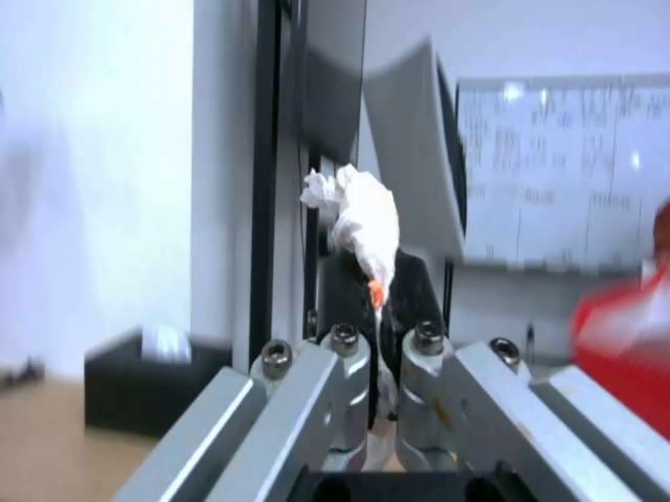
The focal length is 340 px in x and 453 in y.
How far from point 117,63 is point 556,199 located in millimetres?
2659

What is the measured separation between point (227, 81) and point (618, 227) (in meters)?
2.758

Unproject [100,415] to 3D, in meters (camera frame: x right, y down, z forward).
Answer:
(-0.378, 0.202, 0.543)

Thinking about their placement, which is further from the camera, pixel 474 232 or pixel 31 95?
pixel 474 232

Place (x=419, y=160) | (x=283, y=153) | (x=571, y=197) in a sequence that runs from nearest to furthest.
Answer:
1. (x=283, y=153)
2. (x=419, y=160)
3. (x=571, y=197)

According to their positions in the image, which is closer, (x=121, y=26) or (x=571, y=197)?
(x=121, y=26)

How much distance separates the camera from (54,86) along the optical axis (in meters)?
0.656

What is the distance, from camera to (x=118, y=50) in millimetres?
635

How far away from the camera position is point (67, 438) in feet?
1.760

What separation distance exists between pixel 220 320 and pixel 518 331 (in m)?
2.566

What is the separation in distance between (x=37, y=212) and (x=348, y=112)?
92.9 centimetres

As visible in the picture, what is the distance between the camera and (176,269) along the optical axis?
2.141 ft

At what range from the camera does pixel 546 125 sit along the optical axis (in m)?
2.365

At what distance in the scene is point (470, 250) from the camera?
2.506 metres

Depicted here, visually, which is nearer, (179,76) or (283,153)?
(179,76)

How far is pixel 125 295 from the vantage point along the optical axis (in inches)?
26.30

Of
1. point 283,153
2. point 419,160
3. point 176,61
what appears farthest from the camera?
point 419,160

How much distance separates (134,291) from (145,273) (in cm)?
3.7

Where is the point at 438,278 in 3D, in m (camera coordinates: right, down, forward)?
(0.809, 0.171, 2.666)

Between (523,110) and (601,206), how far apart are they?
29.32 inches

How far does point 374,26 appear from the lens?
252.5 centimetres

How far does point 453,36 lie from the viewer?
7.959ft

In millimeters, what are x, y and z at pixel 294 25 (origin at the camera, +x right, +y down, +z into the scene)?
(-87, -360, 725)
